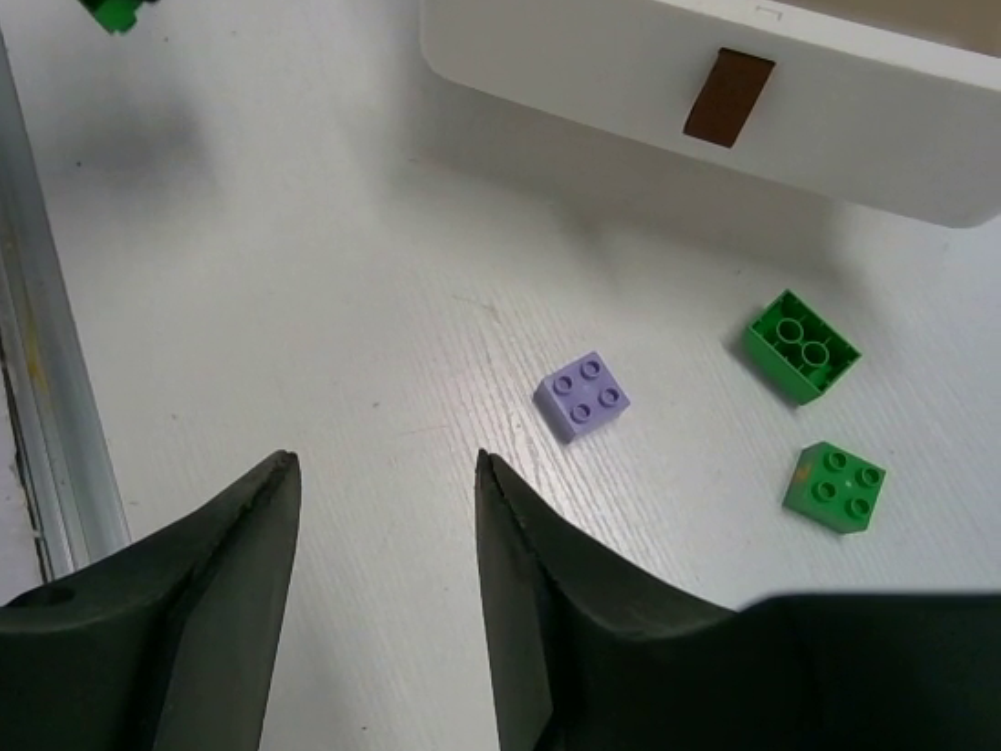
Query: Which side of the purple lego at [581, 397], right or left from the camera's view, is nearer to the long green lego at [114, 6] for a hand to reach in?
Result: left
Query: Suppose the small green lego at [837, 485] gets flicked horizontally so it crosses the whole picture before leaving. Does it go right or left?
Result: left
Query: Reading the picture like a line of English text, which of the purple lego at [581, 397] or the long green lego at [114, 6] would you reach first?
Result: the long green lego
